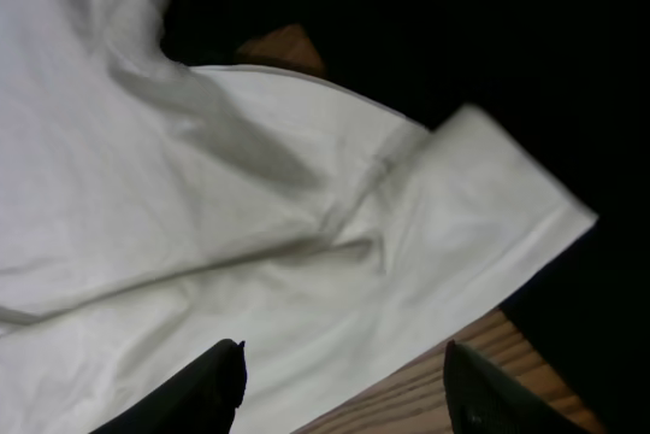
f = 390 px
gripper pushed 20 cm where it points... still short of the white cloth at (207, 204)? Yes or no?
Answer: no
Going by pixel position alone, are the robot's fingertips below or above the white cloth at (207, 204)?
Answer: below
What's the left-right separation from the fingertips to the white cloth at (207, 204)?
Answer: 7.4 cm to the left
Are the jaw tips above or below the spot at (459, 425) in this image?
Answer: above
